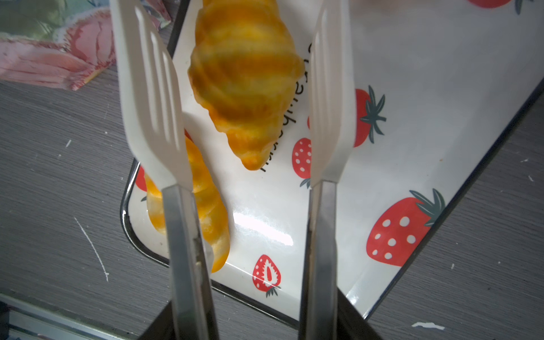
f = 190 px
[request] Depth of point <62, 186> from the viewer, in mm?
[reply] Around 201 millimetres.
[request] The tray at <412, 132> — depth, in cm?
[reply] Around 16.3 centimetres.
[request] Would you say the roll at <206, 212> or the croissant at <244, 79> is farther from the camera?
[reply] The roll.
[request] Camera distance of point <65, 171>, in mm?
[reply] Around 196 millimetres.
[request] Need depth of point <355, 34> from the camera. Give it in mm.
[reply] Around 150 millimetres.
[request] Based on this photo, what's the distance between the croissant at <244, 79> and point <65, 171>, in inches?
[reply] Around 8.4 inches.
